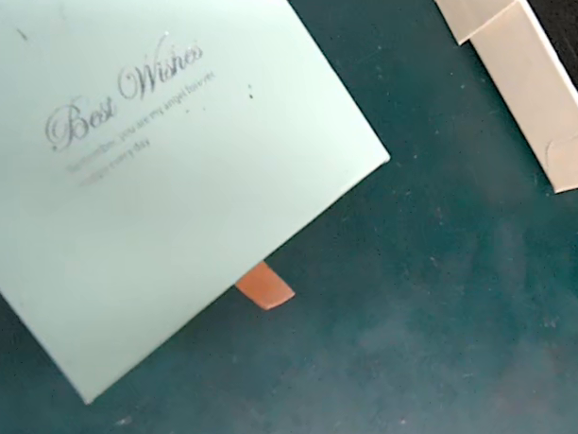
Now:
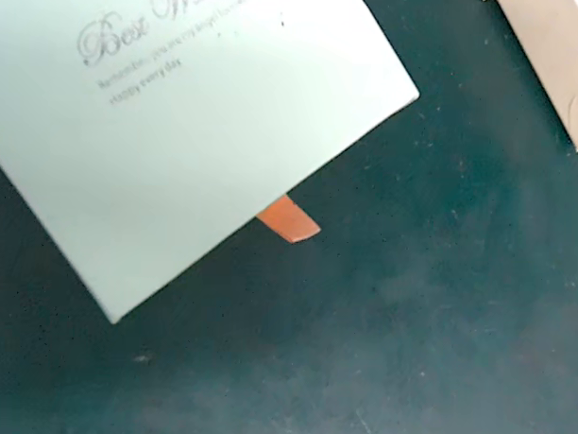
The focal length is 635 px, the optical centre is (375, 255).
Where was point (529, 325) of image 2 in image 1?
[509, 367]
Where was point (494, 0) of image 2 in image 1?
[470, 45]
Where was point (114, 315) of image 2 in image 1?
[88, 396]
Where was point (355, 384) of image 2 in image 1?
out of view
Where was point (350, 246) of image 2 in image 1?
[328, 299]
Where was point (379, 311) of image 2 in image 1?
[358, 362]
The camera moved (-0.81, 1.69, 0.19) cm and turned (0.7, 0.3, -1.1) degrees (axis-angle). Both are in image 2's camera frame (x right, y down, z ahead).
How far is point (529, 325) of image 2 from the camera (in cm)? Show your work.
Match in image 1: (509, 367)
Lens distortion: small, but non-square pixels can throw off triangulation
Depth by eye ≈ 21.2 cm
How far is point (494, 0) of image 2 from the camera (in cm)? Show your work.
Match in image 1: (470, 45)
Lens distortion: small, but non-square pixels can throw off triangulation
Depth by eye ≈ 21.6 cm
